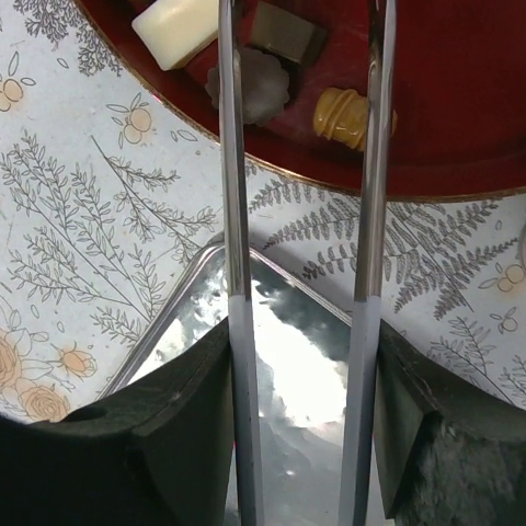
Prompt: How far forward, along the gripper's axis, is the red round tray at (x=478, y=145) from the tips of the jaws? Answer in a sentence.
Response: To be level with the red round tray at (x=478, y=145), the gripper must still advance 7.6cm.

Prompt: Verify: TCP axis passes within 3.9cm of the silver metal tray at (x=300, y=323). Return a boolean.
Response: false

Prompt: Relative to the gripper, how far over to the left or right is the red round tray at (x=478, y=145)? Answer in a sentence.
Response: Measured left/right from the fingertips, the red round tray at (x=478, y=145) sits 6.9cm right.

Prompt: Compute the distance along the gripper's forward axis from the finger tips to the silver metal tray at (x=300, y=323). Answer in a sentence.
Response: The axial distance from the jaws to the silver metal tray at (x=300, y=323) is 4.2cm.

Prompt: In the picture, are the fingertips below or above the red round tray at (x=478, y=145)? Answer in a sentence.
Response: The fingertips appear below the red round tray at (x=478, y=145) in the picture.

